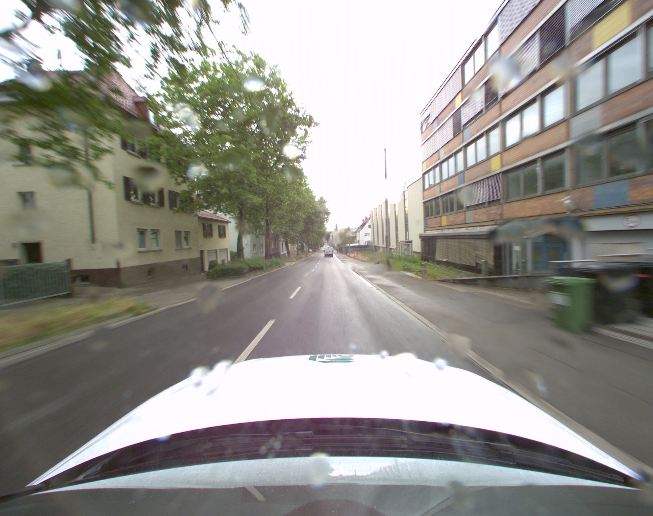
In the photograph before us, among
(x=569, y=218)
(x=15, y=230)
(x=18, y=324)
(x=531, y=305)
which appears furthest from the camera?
(x=15, y=230)

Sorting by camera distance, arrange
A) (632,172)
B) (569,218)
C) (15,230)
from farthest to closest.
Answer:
(15,230), (569,218), (632,172)

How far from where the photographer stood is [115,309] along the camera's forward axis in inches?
268

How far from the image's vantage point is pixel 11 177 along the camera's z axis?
49.0 feet

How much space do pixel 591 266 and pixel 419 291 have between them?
505 cm

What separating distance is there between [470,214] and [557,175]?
19.5ft

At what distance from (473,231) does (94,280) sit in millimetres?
24700

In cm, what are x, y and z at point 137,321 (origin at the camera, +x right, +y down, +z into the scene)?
(-435, 143, 640)

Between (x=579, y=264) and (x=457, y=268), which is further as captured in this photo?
(x=457, y=268)

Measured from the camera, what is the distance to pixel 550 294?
197 inches

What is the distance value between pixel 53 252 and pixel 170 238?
6.26 metres

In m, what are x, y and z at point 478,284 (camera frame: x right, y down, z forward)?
(7.30, 1.25, 13.18)

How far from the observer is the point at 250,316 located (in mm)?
6670

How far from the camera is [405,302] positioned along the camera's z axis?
26.1 feet

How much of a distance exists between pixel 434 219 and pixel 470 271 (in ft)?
33.0

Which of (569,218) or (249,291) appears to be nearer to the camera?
(249,291)

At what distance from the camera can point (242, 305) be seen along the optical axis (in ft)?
26.6

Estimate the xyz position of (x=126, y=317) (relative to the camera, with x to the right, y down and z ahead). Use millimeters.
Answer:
(-4642, 1357, 6481)

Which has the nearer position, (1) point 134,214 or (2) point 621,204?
(2) point 621,204

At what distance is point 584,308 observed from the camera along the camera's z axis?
15.6 ft

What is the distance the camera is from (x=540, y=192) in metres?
14.7

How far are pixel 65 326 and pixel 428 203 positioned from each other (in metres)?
33.0

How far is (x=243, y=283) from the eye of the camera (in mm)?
13951
